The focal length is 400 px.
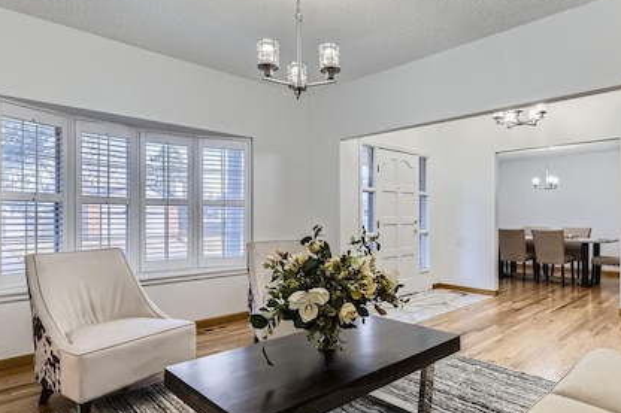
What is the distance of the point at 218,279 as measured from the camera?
443cm

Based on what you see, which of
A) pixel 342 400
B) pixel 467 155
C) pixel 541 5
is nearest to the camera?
pixel 342 400

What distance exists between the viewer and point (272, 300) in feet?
6.46

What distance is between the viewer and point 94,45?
3653 millimetres

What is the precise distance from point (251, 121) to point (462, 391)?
3.44m

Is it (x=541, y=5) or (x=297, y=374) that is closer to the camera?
(x=297, y=374)

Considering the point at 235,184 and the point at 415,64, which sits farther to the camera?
the point at 235,184

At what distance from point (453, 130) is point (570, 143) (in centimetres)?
170

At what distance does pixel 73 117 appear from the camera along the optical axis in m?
3.76

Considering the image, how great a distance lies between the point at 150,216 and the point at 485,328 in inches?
141

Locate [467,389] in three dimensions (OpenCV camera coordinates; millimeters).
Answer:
(1070, 1241, 2570)

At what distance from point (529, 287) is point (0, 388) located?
21.2 ft

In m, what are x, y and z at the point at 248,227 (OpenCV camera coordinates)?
(-0.68, 0.24, 4.63)

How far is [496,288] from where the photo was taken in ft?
17.9

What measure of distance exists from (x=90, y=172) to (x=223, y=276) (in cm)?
162

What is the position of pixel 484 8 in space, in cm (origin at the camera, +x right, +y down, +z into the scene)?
(128, -145, 282)

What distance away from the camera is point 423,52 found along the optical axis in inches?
143

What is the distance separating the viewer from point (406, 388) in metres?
2.61

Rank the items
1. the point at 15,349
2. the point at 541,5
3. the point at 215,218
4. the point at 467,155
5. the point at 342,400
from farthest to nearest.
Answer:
the point at 467,155 > the point at 215,218 > the point at 15,349 > the point at 541,5 > the point at 342,400

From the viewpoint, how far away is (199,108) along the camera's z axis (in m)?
4.24

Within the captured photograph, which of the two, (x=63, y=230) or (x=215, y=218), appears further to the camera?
(x=215, y=218)

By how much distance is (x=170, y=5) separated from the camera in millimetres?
3051

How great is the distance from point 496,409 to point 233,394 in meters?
1.64
